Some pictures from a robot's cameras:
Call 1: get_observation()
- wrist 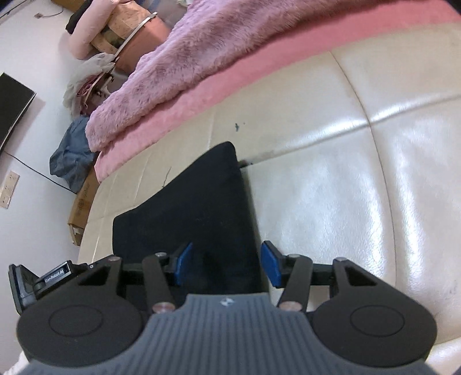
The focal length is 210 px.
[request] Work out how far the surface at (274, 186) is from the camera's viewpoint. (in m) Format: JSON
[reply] {"estimate_m": 0.189}
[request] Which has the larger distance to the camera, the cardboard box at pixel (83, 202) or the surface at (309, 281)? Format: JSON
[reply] {"estimate": "cardboard box at pixel (83, 202)"}
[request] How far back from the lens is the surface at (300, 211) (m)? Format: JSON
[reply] {"estimate_m": 0.163}
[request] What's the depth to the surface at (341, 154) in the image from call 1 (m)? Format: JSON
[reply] {"estimate_m": 0.157}
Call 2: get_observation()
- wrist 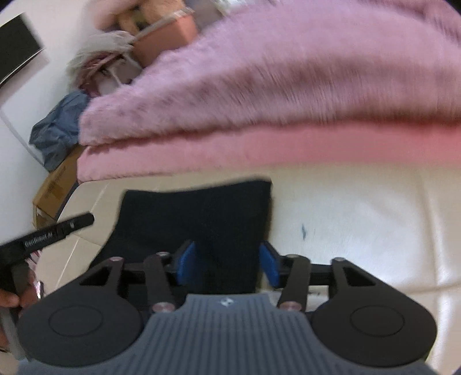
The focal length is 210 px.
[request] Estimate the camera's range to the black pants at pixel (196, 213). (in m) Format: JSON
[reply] {"estimate_m": 0.238}
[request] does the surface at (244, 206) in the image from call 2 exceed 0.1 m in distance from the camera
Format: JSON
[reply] {"estimate": true}
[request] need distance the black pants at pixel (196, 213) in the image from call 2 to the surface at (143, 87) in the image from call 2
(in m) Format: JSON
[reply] {"estimate_m": 0.336}
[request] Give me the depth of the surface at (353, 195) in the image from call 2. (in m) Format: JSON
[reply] {"estimate_m": 0.212}
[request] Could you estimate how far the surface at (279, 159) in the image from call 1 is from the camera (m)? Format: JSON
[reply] {"estimate_m": 0.197}
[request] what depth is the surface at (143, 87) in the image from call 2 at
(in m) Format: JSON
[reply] {"estimate_m": 0.402}
